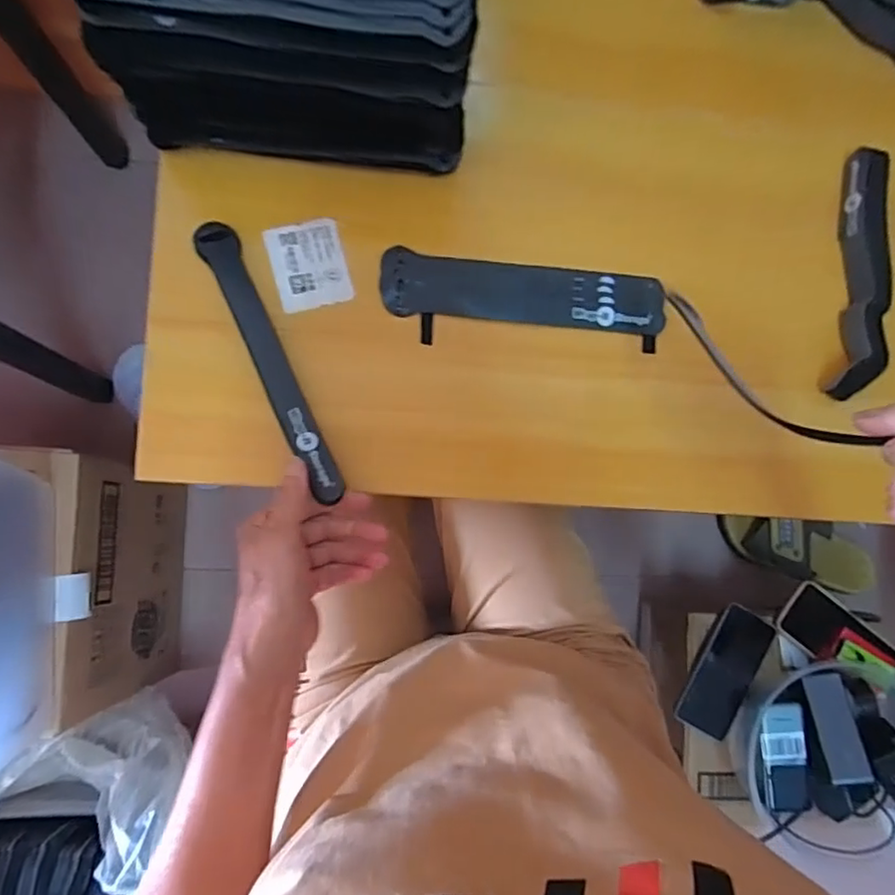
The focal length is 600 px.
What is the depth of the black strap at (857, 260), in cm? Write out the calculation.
Endpoints: (873, 148), (855, 394)
Actual size: about 18.2 cm
Size in pixels = sqrt((873 - 855)^2 + (394 - 148)^2) = 247 px
Depth = focal length * actual size / size in pixels = 600 * 18.2 / 247 = 44.2 cm
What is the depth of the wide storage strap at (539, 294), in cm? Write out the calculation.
Endpoints: (379, 292), (665, 326)
Actual size: about 20.2 cm
Size in pixels = sqrt((665 - 379)^2 + (326 - 292)^2) = 288 px
Depth = focal length * actual size / size in pixels = 600 * 20.2 / 288 = 42.1 cm
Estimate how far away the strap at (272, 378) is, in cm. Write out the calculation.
Endpoints: (206, 223), (339, 501)
Actual size: about 20.3 cm
Size in pixels = sqrt((339 - 206)^2 + (501 - 223)^2) = 308 px
Depth = focal length * actual size / size in pixels = 600 * 20.3 / 308 = 39.5 cm
